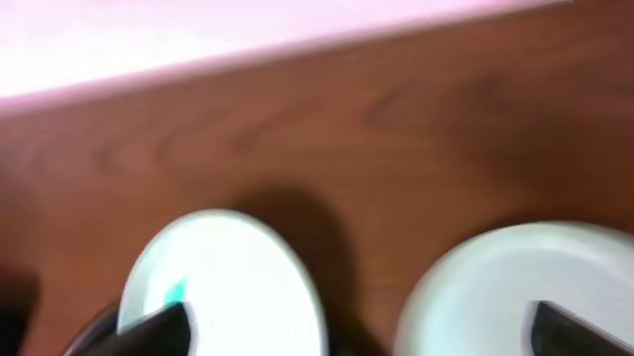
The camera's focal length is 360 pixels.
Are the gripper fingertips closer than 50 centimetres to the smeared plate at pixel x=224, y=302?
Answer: Yep.
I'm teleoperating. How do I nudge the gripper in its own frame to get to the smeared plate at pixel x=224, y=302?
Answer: 10.3 centimetres to the left, 12.0 centimetres down, 15.2 centimetres forward.
